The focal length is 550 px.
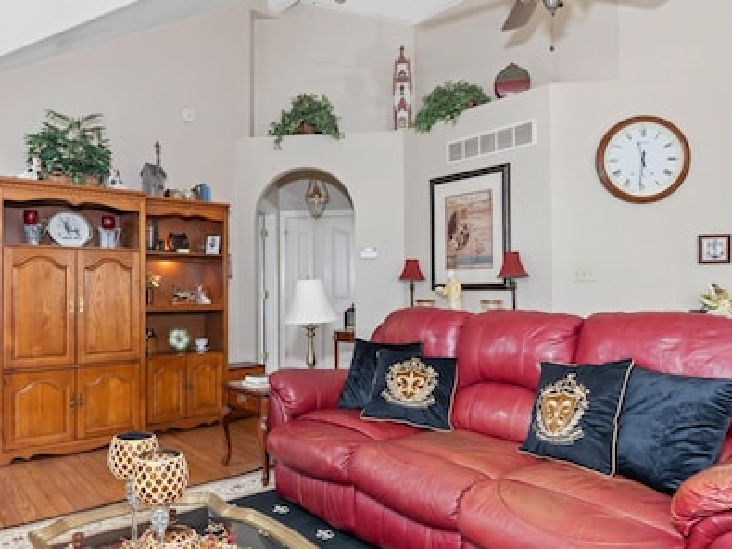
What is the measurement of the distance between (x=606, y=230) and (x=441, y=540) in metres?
3.09

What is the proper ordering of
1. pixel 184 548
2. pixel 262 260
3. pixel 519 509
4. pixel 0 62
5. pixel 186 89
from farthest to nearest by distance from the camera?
pixel 262 260
pixel 186 89
pixel 0 62
pixel 519 509
pixel 184 548

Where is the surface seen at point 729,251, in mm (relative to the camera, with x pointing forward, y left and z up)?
(4289, -2539, 146)

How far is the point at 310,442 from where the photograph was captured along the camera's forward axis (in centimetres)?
268

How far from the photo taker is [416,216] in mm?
5398

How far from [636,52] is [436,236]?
6.60ft

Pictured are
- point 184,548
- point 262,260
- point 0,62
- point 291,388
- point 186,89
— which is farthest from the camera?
point 262,260

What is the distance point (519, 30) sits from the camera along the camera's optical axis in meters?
5.26

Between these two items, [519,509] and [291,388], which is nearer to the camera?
[519,509]

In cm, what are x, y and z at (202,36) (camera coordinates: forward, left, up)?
(532, 159, 228)

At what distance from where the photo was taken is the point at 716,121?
172 inches

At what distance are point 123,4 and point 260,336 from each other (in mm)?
3406

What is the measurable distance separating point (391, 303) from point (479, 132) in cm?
170

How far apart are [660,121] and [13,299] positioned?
4.81 m

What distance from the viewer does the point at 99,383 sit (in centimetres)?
395

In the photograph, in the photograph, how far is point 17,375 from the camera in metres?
3.56

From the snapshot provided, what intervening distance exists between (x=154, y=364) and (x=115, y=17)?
2.71 metres

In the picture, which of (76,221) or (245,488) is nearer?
(245,488)

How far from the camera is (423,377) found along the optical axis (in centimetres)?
291

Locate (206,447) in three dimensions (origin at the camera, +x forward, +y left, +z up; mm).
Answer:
(4077, 1233, -1337)

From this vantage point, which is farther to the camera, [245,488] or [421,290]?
[421,290]

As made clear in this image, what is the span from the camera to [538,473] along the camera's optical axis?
2140mm

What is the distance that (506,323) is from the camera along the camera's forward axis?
9.60ft
